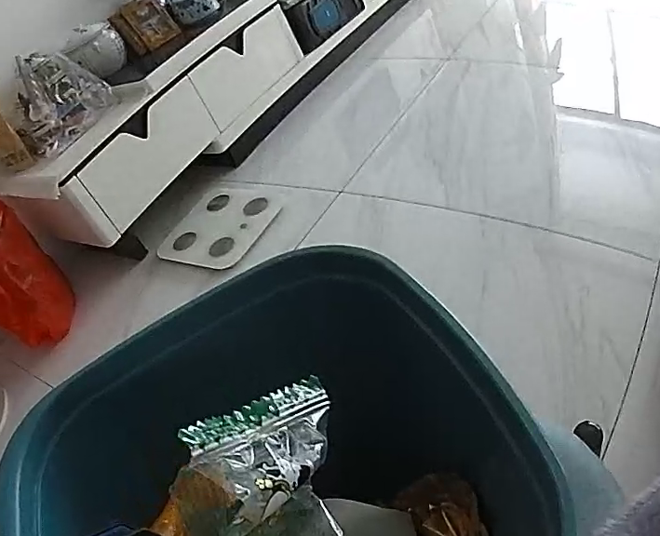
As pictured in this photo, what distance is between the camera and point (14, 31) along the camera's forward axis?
4.448ft

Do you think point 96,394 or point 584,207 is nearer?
point 96,394

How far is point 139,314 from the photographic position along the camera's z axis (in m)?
1.310

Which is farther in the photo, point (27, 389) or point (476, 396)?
point (27, 389)

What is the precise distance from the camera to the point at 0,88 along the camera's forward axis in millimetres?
1348

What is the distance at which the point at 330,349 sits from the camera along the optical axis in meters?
0.266

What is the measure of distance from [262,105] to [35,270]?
0.833 m

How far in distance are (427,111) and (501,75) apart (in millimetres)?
304

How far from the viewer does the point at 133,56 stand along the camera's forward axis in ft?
5.034

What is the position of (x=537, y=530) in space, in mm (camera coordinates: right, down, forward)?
(70, 77, 161)

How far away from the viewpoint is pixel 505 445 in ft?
0.602

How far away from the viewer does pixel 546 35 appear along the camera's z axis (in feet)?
5.932

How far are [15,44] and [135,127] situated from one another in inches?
18.47

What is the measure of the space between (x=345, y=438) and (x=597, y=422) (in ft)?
2.201

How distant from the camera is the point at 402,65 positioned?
186.6cm

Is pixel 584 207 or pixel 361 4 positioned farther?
pixel 361 4

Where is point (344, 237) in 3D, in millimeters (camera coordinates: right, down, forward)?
(34, -68, 1290)

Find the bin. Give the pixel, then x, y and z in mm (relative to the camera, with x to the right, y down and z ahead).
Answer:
[57,431], at (-124, 72, 233)
